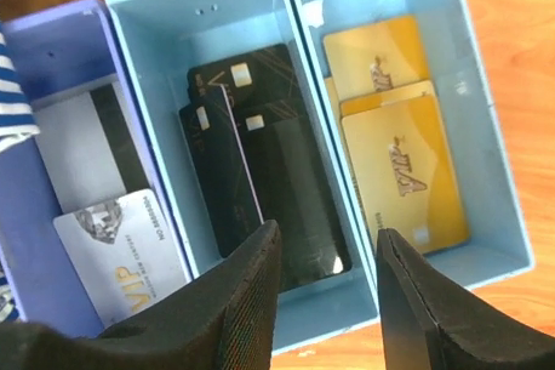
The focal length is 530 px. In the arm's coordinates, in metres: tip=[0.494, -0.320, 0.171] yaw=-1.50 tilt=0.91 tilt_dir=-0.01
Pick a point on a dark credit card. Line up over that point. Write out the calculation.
Dark credit card: at (209, 125)
Going straight down, the gripper lands at: (304, 215)
Error right in the image ≈ -0.052 m
Error up in the image ≈ 0.047 m
Image right, in the arm's axes = (cos(yaw), sin(yaw)) = (cos(-1.50), sin(-1.50)) = (0.071, -0.997)
Image up, in the arm's axes = (-sin(yaw), cos(yaw)) = (0.997, 0.071)
Move = error right × image right + error up × image up = -0.052 × (0.071, -0.997) + 0.047 × (0.997, 0.071) = (0.043, 0.055) m
New position = tip + move = (0.494, -0.320) + (0.043, 0.055) = (0.537, -0.265) m
Distance to move = √(0.043² + 0.055²) = 0.070 m
Already lined up (within 0.02 m)? 0.070 ≥ 0.02, so no
